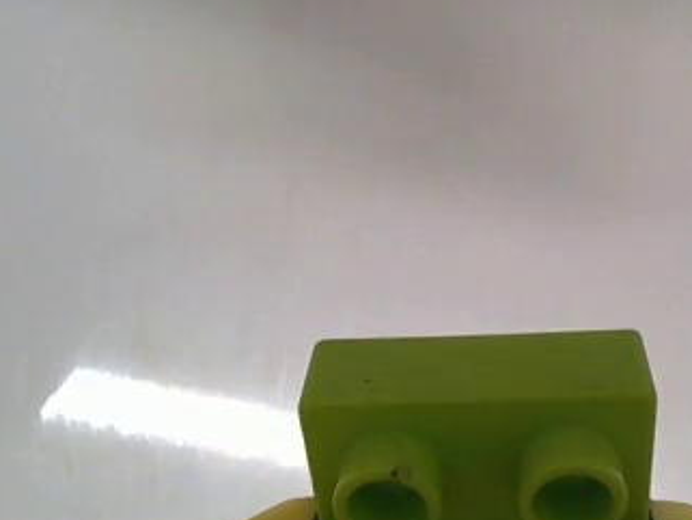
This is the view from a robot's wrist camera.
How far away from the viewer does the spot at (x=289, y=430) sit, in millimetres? The spot at (x=289, y=430) sits about 197 mm away.
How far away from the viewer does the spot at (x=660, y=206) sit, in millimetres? The spot at (x=660, y=206) sits about 183 mm away.
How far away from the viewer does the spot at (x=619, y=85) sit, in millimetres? The spot at (x=619, y=85) sits about 176 mm away.
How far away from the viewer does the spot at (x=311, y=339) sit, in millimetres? The spot at (x=311, y=339) sits about 191 mm away.
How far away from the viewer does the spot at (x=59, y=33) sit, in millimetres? The spot at (x=59, y=33) sits about 172 mm away.
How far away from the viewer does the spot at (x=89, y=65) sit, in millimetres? The spot at (x=89, y=65) sits about 174 mm away.
